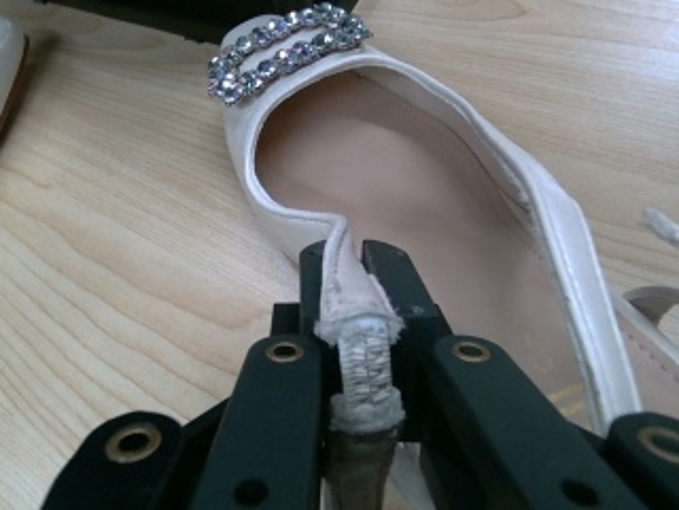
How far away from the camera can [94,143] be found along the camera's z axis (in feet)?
0.72

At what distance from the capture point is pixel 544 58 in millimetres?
184

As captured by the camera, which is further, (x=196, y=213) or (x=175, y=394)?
(x=196, y=213)

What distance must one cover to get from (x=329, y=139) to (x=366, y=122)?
0.051 ft

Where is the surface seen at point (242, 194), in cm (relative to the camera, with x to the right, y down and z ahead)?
(-4.0, -2.5, 18.9)

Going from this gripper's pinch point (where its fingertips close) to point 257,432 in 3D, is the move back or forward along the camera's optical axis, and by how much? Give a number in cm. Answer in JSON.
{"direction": "back", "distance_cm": 5.8}

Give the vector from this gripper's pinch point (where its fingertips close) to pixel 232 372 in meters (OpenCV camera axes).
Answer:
(-0.040, 0.035, 0.049)

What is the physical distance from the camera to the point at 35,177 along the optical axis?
21.9cm

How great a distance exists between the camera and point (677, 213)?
6.02 inches

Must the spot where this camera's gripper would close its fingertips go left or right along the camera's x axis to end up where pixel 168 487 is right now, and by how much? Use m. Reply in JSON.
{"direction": "left", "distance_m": 0.022}

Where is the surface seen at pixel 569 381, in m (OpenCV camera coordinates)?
(0.061, 0.033, 0.125)

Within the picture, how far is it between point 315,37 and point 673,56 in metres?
0.13

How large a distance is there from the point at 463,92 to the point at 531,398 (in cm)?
15.0

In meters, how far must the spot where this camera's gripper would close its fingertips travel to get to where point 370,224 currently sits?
0.06

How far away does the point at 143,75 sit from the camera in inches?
9.04

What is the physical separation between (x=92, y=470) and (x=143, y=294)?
0.14 meters

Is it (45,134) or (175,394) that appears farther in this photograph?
(45,134)

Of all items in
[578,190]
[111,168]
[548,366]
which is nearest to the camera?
[548,366]

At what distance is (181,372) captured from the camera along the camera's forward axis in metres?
0.17

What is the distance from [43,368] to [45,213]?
2.94 inches

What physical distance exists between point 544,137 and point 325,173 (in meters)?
0.08

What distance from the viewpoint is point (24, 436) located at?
0.554 feet

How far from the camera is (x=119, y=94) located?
22.8cm

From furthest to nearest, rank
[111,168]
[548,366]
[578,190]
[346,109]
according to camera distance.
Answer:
[111,168], [346,109], [578,190], [548,366]

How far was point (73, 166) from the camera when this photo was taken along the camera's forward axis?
0.22m

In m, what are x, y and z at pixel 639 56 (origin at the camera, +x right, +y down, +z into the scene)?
(0.111, -0.073, 0.176)

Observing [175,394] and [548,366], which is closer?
[548,366]
